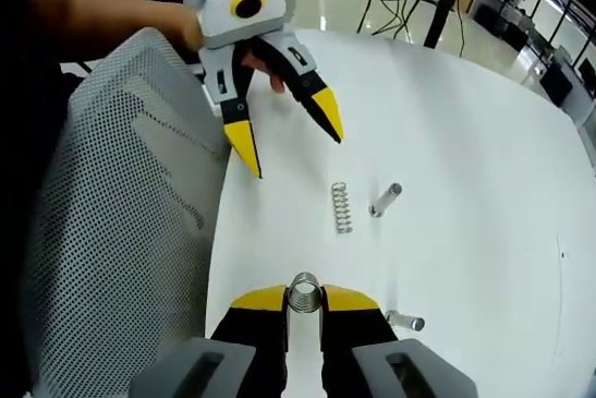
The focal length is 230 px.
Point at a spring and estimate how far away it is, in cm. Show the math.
Location: (339, 193)
Opposite edges: (338, 182), (345, 233)
Size in the image = sqrt((345 - 338)^2 + (233 - 182)^2) = 51 px
Physical size: about 5.6 cm
Depth = focal length * physical size / size in the image = 230 * 5.6 / 51 = 25.3 cm
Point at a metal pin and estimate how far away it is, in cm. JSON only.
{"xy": [386, 201], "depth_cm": 19.9}
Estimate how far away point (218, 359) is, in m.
0.051
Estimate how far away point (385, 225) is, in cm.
22.9
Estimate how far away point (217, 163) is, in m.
0.293
